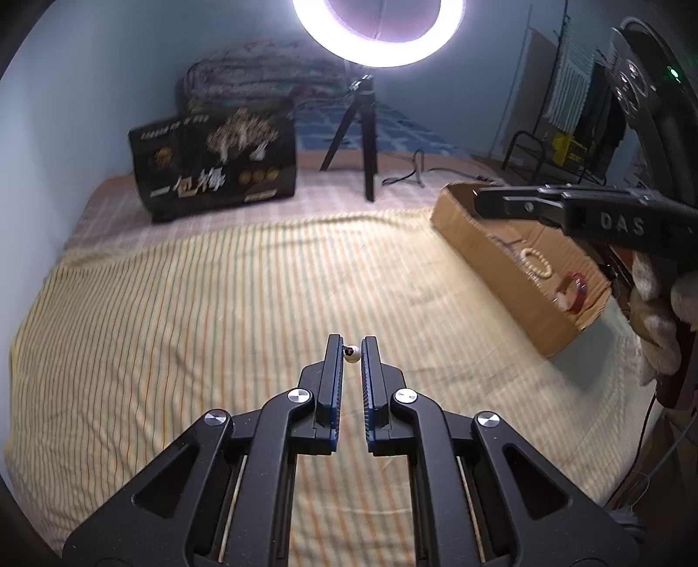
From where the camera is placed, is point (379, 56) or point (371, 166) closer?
point (379, 56)

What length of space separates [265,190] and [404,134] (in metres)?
0.65

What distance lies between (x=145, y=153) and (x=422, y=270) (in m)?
0.39

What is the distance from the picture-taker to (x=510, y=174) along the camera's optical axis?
1.73 meters

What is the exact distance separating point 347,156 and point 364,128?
0.17 meters

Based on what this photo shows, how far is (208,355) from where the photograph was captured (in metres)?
0.20

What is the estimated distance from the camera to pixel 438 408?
0.07 metres

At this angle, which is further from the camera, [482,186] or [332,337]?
[482,186]

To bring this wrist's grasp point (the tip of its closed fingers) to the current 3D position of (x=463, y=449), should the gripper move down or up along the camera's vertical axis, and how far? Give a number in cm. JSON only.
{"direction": "down", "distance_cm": 1.8}

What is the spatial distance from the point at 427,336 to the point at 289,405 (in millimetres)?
197

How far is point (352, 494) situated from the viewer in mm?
144

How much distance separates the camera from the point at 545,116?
129.8 centimetres

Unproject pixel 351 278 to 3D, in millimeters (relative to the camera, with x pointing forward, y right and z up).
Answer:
(288, 2, -3)

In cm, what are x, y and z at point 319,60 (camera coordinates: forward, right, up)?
(81.0, -12.0, 85.1)

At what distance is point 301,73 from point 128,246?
0.97m

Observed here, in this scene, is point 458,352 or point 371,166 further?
point 371,166

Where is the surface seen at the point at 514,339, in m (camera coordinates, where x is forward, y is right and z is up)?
(0.252, 0.182, -0.071)

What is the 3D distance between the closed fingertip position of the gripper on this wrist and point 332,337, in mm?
15

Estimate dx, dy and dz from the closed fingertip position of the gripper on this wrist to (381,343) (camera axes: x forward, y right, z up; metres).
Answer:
(0.106, 0.029, -0.027)

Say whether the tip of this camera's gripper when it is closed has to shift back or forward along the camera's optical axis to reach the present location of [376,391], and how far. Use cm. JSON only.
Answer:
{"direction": "back", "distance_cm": 4.7}

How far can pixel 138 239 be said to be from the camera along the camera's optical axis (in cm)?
28.8

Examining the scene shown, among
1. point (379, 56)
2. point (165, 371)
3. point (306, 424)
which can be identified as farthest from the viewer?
point (379, 56)

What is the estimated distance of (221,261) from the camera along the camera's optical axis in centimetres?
27.8

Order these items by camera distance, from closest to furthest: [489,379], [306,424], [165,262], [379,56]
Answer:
[306,424], [489,379], [165,262], [379,56]

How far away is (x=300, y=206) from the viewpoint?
379mm

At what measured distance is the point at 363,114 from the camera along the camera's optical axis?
36.4 centimetres

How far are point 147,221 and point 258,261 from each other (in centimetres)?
21.8
